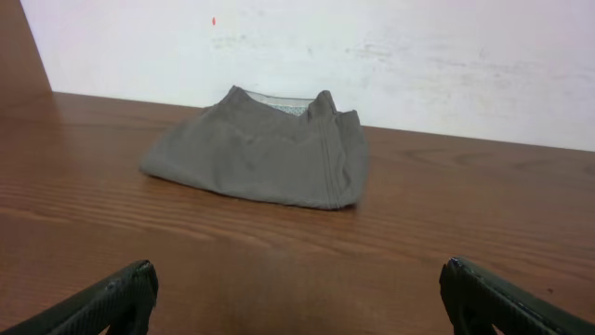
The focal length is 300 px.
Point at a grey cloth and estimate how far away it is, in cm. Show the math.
Pixel: (248, 152)
Opposite edges: (165, 134), (367, 154)
Span in the image = sqrt((367 - 165)^2 + (154 - 134)^2) = 203 px
Physical span ≈ 30.0 cm
Distance = focal length * physical span / span in the image = 300 * 30.0 / 203 = 44.3 cm
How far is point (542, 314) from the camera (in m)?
0.06
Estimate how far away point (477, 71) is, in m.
0.53
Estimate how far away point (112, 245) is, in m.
0.30
